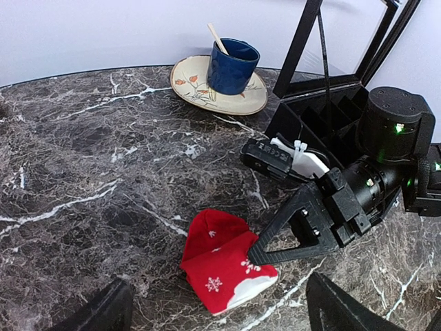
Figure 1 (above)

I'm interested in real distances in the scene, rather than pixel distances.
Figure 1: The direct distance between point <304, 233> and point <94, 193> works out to 26 cm.
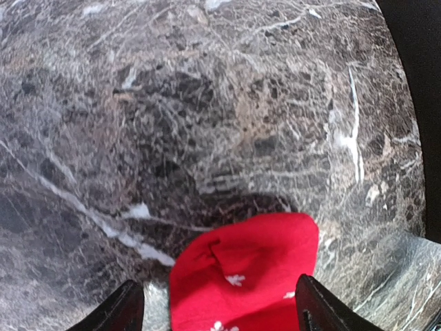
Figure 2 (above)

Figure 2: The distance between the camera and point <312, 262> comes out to 11 cm.
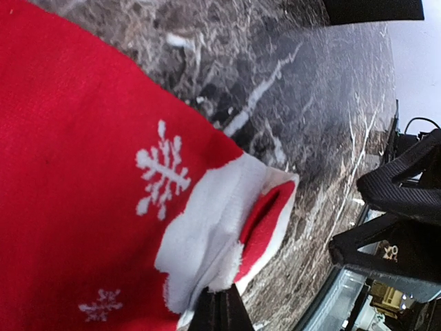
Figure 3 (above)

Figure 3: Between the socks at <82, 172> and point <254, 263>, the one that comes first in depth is the socks at <82, 172>.
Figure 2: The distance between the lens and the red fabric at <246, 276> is 10 cm.
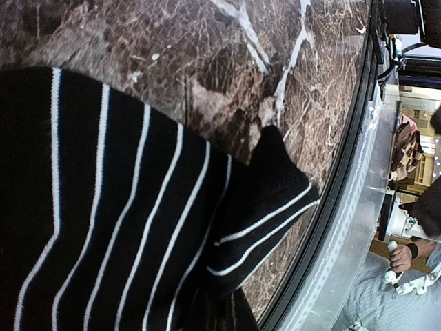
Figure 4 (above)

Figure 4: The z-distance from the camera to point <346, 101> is 18 cm.
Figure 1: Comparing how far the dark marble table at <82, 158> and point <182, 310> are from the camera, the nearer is point <182, 310>.
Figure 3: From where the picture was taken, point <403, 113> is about 58 cm away.
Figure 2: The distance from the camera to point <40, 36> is 7 cm.
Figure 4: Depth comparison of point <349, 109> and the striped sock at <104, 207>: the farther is point <349, 109>.
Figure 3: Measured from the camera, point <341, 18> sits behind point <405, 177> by 6 cm.
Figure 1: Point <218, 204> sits 32 cm from the camera.
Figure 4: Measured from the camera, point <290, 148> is 12 cm away.
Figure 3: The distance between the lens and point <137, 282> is 6 cm.
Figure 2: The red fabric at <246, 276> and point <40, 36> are 15 cm apart.
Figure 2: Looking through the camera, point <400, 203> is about 15 cm away.
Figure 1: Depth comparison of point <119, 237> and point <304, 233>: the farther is point <119, 237>.
